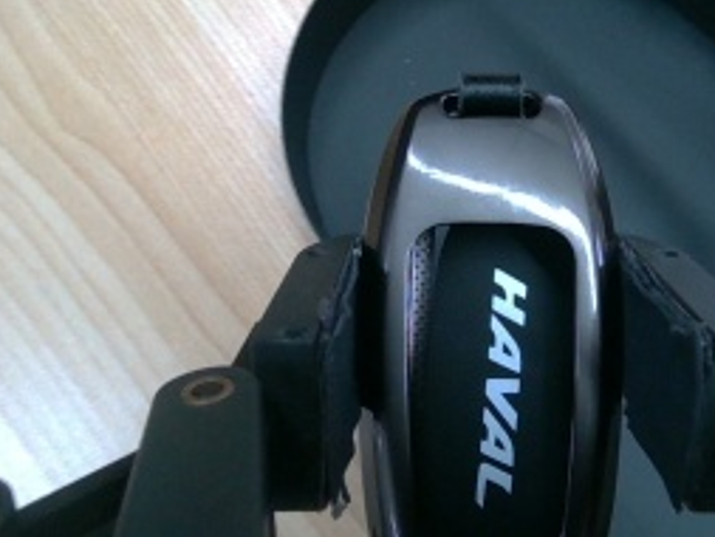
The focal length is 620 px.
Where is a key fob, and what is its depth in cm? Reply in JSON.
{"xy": [490, 431], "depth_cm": 8.4}
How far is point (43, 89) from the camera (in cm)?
21.9
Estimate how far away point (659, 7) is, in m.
0.215
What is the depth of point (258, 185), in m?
0.207
